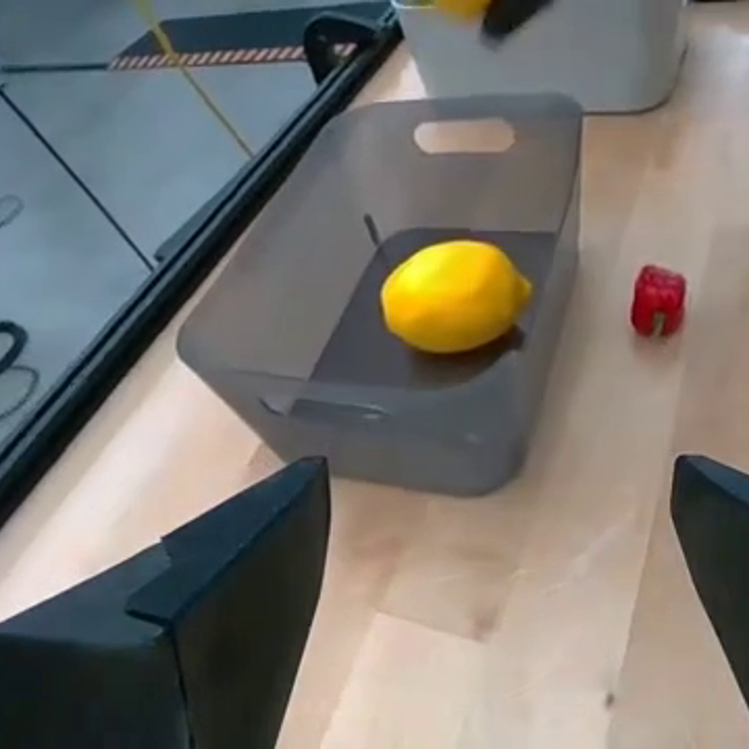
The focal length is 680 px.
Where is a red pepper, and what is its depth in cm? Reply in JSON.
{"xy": [660, 283], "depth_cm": 31.1}
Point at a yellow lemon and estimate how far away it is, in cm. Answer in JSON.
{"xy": [458, 290], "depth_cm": 30.2}
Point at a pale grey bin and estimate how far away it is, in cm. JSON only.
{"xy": [417, 419], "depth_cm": 24.3}
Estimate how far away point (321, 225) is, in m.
0.367
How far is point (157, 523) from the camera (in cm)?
31.7
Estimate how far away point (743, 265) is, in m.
0.344
